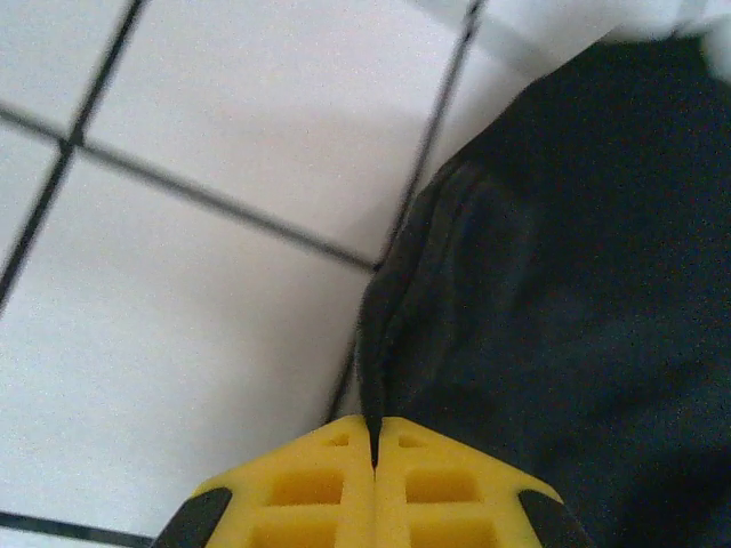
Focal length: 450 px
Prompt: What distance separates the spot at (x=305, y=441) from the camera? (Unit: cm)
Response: 8 cm.

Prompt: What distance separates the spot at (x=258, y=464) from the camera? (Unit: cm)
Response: 7 cm.

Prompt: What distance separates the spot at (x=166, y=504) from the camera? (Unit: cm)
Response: 13 cm.

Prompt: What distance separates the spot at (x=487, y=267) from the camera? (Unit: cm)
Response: 16 cm.

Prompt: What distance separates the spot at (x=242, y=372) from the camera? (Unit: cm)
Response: 14 cm.

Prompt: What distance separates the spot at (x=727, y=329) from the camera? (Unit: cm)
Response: 19 cm.

